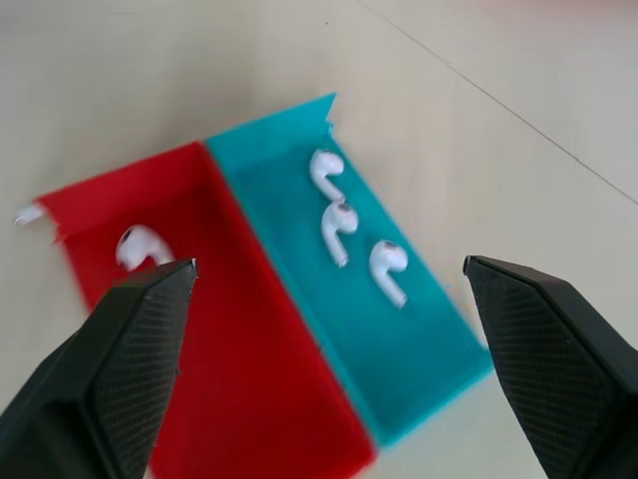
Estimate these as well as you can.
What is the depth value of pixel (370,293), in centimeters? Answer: Looks like 25.2 centimeters.
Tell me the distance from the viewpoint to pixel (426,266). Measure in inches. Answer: Roughly 10.5 inches.
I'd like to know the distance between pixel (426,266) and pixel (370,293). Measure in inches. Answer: It's about 1.8 inches.
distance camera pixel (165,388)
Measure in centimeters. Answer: About 8.2 centimeters.
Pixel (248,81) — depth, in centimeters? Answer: The depth is 33.8 centimeters.
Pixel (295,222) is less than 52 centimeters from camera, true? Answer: Yes.
